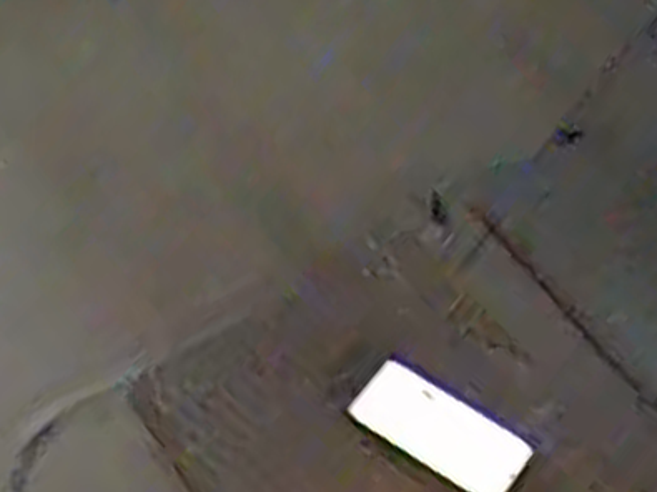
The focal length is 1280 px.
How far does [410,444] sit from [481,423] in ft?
0.22

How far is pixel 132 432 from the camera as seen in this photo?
1.18m

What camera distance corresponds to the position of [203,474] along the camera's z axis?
1.17m

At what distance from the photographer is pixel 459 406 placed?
1.17 meters

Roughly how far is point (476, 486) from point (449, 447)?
0.136 ft

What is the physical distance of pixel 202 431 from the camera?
1176 mm

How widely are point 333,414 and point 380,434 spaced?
47 mm

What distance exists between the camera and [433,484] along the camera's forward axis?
115.8 centimetres

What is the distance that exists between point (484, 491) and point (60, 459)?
1.287ft

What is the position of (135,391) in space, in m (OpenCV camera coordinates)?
(-0.177, 0.133, 1.165)

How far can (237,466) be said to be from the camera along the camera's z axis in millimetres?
1174

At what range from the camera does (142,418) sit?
116.7cm

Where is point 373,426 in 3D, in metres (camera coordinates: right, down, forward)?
(0.041, 0.166, 1.178)

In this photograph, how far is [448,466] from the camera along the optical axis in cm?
115.9

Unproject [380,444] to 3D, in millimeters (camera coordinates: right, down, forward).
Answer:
(47, 183, 1175)

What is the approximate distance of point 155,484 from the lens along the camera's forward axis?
117.1 centimetres

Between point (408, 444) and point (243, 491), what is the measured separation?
15.7cm
